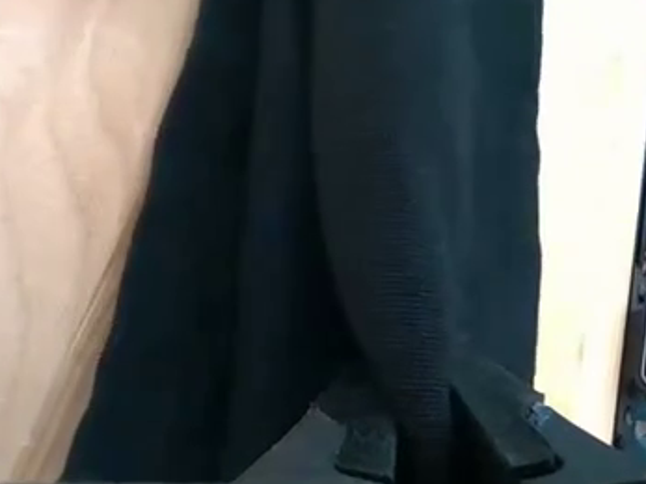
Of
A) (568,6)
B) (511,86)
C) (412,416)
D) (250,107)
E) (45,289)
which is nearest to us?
(412,416)

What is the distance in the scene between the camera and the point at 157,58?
11.2 cm

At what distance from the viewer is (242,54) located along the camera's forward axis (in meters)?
0.12

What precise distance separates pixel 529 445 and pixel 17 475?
75 millimetres

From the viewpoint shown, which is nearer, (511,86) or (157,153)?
(157,153)

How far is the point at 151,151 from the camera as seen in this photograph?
0.11m

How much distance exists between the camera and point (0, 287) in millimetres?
91

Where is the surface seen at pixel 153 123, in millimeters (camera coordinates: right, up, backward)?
(-31, 21, -111)

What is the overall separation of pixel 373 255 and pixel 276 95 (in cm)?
4.1

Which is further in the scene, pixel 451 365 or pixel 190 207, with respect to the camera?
pixel 190 207

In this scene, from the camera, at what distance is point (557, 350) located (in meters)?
0.23

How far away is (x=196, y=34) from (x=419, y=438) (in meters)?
0.09

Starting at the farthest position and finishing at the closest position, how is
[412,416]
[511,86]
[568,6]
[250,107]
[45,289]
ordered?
[568,6] → [511,86] → [250,107] → [45,289] → [412,416]

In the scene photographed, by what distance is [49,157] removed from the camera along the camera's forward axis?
0.10 meters

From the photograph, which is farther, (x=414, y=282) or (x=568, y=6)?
(x=568, y=6)

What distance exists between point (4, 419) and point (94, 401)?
0.01m

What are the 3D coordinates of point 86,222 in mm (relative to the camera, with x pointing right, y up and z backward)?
(-39, 3, -101)

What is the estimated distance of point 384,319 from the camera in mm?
94

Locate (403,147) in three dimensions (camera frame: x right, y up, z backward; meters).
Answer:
(0.014, 0.016, -0.106)

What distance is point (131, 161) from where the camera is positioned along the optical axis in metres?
0.11

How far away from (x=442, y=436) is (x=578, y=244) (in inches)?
7.82

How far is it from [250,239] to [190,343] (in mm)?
22

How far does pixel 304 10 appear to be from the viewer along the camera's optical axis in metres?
0.12
